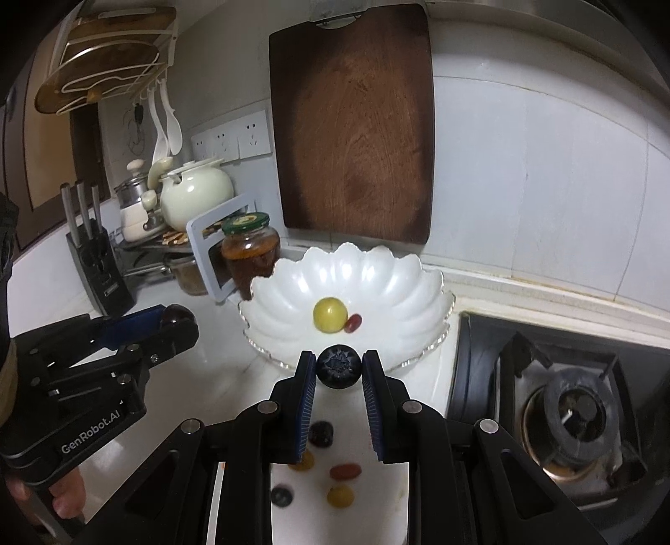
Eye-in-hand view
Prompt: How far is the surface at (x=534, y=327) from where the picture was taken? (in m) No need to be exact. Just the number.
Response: 0.32

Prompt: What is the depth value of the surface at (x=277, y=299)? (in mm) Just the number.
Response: 399

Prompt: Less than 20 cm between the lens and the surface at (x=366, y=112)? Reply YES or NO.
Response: NO

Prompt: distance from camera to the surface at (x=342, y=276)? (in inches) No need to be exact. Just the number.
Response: 18

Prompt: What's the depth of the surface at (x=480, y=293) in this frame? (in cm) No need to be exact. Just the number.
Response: 40

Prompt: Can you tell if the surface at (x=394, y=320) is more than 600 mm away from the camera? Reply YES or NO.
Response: NO

